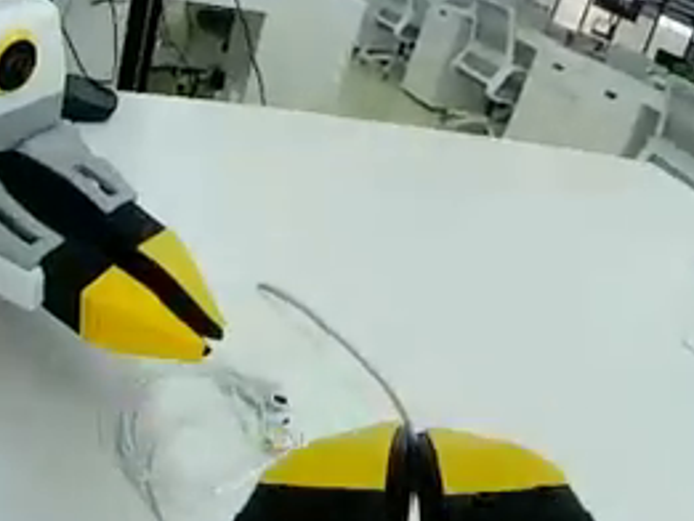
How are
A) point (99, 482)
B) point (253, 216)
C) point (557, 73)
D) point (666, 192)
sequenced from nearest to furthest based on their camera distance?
point (99, 482), point (253, 216), point (666, 192), point (557, 73)

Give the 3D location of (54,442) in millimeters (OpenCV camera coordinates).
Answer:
(-157, 101, 263)

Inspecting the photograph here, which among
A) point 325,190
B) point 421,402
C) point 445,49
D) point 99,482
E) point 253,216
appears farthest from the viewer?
point 445,49

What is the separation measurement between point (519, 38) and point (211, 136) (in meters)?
3.023

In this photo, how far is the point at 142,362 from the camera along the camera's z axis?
336 millimetres

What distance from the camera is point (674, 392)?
484 mm

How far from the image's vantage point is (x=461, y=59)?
3.493m

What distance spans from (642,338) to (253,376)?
1.420 feet

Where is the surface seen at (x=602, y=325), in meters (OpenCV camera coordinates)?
(0.270, 0.075, 0.558)

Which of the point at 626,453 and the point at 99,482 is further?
the point at 626,453

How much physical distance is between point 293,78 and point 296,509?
2.262 metres

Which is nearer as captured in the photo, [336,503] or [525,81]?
[336,503]

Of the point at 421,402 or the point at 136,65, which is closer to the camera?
the point at 421,402

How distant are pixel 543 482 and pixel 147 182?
50.4 cm

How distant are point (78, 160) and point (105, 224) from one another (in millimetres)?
39

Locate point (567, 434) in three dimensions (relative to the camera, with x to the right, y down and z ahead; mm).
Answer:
(164, 138, 395)

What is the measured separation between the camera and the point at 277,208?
562mm

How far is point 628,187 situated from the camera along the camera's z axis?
3.490 ft

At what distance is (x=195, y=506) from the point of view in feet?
0.868

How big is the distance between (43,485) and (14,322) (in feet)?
0.405

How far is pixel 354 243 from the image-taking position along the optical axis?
0.552m

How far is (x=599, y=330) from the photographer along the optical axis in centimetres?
54.7

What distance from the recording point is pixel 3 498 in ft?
0.730
